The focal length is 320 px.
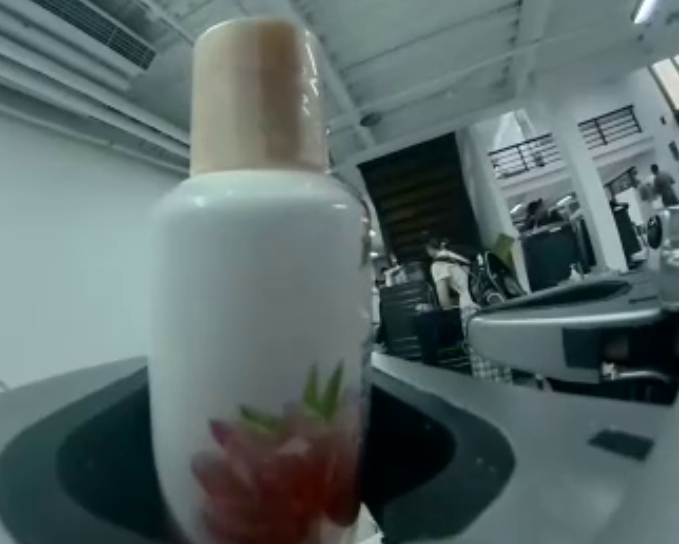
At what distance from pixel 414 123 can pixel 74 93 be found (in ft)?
11.044

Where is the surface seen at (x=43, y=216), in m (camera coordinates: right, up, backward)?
(-1.801, 0.253, -1.412)

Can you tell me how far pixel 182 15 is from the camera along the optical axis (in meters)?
1.359

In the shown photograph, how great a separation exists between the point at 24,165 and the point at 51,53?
2.414ft

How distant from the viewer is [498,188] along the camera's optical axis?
139.38 inches

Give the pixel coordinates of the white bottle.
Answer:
(264, 336)

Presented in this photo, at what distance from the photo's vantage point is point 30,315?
4.365 ft

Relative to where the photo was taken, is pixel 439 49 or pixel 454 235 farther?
pixel 454 235

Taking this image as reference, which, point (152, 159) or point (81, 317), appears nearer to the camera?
point (81, 317)

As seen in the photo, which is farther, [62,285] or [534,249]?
[534,249]

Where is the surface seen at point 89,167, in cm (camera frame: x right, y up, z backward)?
(-176.8, 68.2, -173.1)

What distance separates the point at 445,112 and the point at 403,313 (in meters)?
2.325

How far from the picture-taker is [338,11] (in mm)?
1710

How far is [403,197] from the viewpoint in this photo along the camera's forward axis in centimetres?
465.9

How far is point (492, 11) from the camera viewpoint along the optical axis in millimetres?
2010

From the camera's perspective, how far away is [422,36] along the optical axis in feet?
7.138

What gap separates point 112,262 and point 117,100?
116.3 centimetres

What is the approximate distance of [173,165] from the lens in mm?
2464
